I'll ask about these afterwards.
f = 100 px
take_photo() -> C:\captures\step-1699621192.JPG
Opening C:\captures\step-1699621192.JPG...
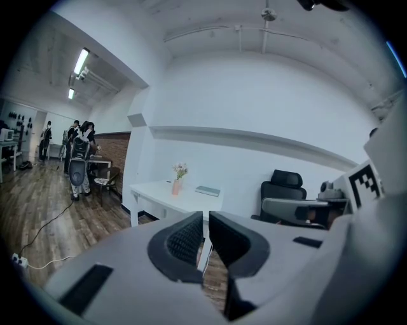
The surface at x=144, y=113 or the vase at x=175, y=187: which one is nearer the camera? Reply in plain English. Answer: That would be the vase at x=175, y=187.
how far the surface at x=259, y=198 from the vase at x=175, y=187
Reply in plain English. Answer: Roughly 0.924 metres in a straight line.
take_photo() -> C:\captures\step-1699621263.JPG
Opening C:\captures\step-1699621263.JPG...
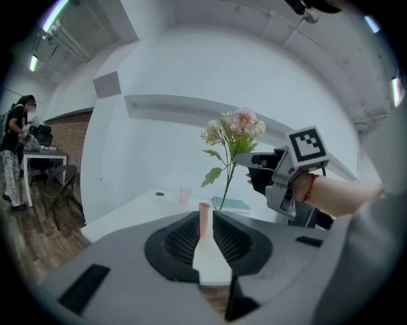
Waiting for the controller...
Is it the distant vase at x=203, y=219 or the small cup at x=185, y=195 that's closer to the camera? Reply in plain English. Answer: It's the distant vase.
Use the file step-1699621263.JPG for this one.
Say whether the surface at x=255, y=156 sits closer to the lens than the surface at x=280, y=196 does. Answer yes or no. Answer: no
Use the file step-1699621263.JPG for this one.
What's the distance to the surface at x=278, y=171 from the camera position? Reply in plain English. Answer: It's 0.136 metres away.
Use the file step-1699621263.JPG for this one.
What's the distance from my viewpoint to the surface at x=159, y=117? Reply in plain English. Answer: 0.748 metres from the camera.
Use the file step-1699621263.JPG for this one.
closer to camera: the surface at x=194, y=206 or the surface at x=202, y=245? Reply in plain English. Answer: The surface at x=202, y=245 is closer.
